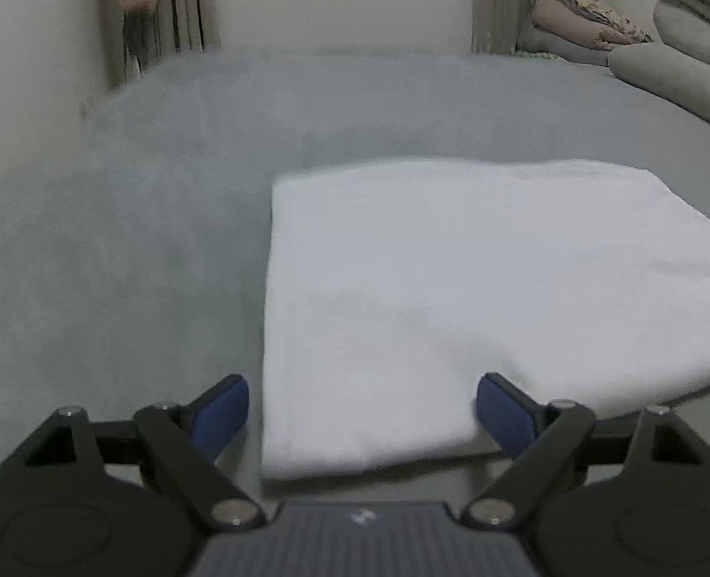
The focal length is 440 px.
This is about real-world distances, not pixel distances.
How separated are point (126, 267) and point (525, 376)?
0.240 m

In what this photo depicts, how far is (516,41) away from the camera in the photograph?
2.030m

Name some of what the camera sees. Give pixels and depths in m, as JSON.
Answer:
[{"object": "white garment", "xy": [470, 299], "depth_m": 0.193}]

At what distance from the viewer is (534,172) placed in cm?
32.8

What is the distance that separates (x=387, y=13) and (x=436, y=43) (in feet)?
1.068

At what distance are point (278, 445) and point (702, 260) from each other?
10.90 inches

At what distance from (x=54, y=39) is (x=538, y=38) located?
91.07 inches

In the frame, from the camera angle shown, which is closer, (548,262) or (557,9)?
(548,262)

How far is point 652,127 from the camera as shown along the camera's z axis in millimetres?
603

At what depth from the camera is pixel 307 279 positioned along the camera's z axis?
20.7 cm

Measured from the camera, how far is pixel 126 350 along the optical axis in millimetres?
198

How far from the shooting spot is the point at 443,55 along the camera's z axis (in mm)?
1093

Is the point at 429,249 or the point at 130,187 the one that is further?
the point at 130,187

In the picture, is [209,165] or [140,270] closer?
[140,270]

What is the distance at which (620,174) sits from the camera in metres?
0.337

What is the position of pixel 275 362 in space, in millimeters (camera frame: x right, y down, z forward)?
(-30, 28, 163)

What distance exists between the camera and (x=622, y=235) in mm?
246

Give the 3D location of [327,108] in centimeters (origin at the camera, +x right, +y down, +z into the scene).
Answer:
(-4.0, -25.4, 58.3)
